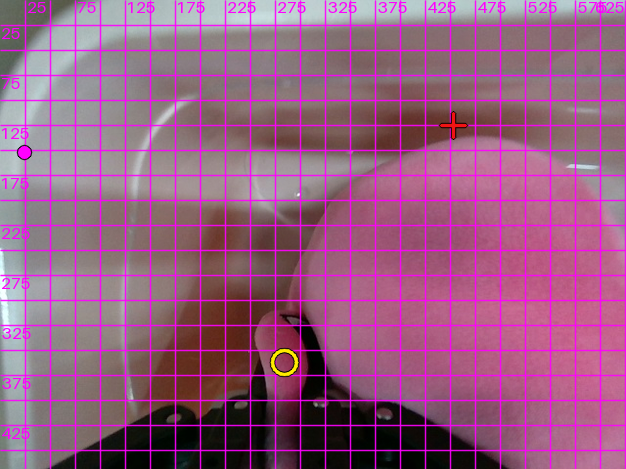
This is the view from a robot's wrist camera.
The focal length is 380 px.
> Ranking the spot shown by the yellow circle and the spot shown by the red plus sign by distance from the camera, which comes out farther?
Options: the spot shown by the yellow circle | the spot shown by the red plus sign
the spot shown by the red plus sign
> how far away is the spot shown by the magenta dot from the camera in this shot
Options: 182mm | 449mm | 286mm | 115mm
115mm
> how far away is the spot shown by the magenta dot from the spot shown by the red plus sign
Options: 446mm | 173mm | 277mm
173mm
